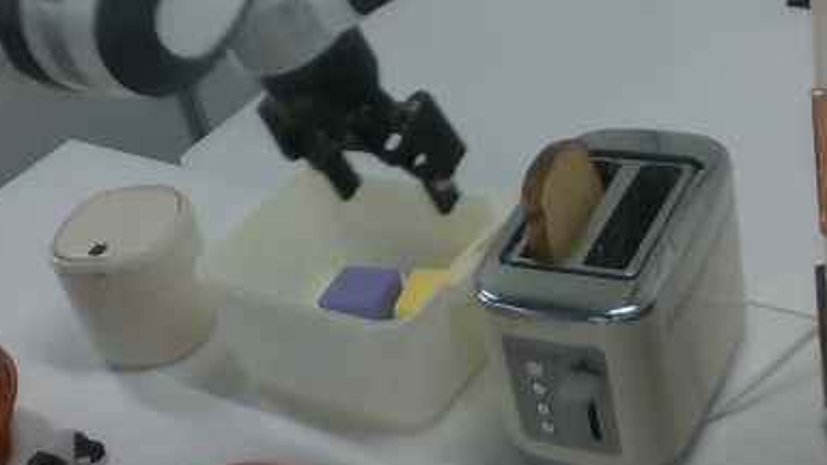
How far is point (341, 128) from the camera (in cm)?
88.6
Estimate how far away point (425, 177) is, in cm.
88.3
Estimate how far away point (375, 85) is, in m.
0.855
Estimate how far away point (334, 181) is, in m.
0.958
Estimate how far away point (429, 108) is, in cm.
85.1
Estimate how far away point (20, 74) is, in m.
0.763
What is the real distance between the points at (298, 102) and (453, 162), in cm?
11.3
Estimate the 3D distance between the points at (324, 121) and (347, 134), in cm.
3.0
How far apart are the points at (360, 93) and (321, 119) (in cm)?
3.0
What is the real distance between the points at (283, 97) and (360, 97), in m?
0.050
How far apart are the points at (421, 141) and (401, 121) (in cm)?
1.9
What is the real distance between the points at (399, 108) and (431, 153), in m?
0.036
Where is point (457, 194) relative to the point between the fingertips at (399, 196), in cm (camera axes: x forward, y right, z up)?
-4.0, 4.0, 0.1
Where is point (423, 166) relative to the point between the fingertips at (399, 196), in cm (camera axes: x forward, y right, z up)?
-6.8, 1.6, 2.0
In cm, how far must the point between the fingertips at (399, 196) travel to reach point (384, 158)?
7.6
